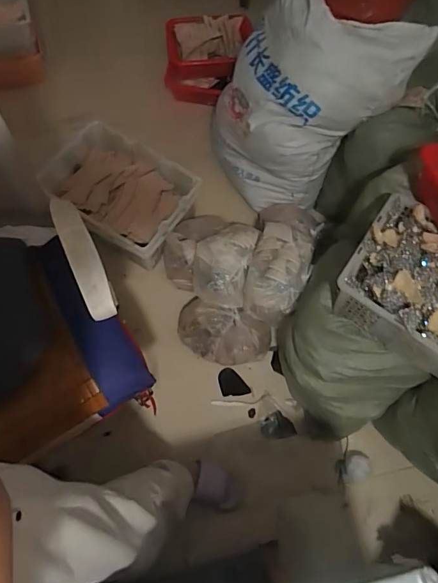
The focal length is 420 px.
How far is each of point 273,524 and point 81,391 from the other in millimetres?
692

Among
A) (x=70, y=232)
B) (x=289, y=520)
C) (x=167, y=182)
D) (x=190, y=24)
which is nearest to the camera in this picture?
(x=70, y=232)

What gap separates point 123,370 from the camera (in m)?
0.90

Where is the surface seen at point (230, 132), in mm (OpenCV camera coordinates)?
(46, -583, 1472)

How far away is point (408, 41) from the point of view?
1.14m

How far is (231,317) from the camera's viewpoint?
1.34 meters

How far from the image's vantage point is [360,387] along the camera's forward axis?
1138mm

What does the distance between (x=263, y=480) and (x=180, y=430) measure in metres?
0.29

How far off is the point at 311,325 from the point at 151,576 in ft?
2.52

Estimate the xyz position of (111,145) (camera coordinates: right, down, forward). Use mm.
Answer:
(-390, -545, 1516)

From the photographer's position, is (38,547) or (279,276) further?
(279,276)

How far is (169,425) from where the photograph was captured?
53.00 inches

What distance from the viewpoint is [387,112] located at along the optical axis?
1.29m

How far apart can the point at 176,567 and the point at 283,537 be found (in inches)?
11.48

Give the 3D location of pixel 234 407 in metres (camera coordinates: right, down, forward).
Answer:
(0.054, 0.361, 1.354)

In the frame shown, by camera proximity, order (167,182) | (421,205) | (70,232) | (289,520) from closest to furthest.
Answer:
1. (70,232)
2. (421,205)
3. (289,520)
4. (167,182)

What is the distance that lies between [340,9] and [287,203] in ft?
2.13

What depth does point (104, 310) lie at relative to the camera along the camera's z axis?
2.516 ft

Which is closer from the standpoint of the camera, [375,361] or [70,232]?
[70,232]

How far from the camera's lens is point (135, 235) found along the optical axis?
4.716 ft

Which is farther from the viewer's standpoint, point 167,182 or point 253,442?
point 167,182

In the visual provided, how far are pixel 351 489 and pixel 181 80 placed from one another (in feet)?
5.68

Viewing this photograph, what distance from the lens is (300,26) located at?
1180 millimetres
